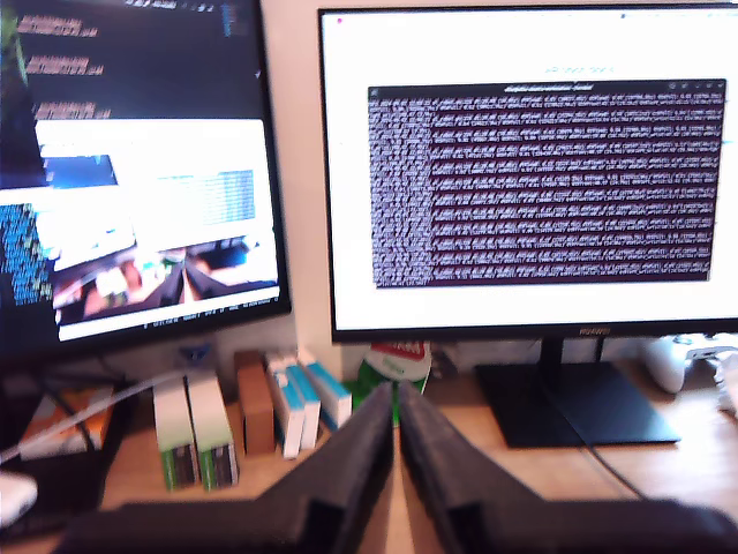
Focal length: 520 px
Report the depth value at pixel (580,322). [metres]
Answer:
0.546 metres
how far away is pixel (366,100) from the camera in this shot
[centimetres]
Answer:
49.3 centimetres
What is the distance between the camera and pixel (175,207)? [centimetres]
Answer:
50.3 centimetres
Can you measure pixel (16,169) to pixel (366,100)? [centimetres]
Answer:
30.0 centimetres
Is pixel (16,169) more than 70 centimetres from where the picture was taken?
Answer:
No
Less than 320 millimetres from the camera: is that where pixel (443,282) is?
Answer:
No
